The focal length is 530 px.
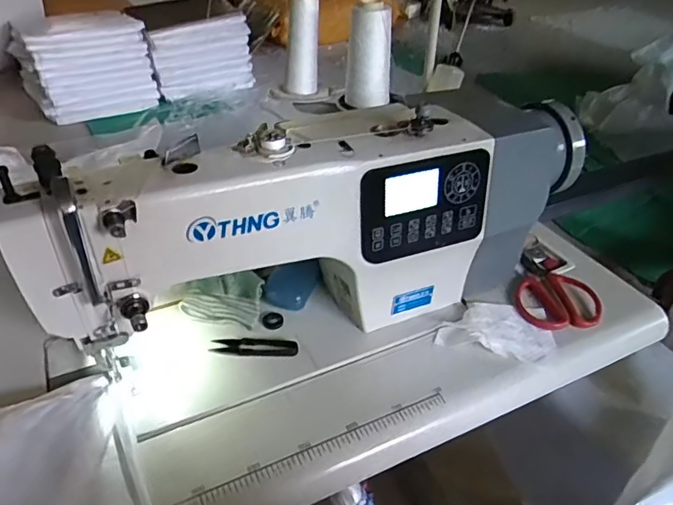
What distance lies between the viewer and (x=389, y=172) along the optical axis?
1.685ft

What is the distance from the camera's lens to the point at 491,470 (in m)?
1.098

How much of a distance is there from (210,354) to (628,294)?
54.1cm

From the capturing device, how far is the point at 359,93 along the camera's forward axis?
0.922 m

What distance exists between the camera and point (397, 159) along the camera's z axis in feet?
1.670

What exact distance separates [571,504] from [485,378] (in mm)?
400

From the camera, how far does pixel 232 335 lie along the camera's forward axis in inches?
24.55

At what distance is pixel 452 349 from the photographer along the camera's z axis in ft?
2.017

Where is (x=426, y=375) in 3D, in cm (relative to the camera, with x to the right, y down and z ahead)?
(10.2, 14.1, 60.2)

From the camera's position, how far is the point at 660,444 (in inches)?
29.03

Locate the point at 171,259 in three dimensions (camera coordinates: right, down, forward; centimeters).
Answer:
(-14.5, 0.6, 47.1)

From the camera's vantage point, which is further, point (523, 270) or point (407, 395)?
point (523, 270)

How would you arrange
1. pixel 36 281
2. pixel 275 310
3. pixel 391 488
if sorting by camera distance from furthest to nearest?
pixel 391 488, pixel 275 310, pixel 36 281

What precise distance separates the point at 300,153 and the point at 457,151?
0.157m

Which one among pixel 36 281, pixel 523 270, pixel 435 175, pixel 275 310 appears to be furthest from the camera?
pixel 523 270

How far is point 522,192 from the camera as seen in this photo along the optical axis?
0.657 m

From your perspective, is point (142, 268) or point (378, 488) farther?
point (378, 488)

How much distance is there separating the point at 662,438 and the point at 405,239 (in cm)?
51.3

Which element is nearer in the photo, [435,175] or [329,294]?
[435,175]

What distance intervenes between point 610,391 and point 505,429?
0.184 meters

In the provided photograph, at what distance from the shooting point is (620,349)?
0.659 m

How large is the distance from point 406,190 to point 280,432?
0.272 meters

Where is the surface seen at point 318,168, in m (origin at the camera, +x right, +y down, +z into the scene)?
(-0.016, -0.077, 0.491)
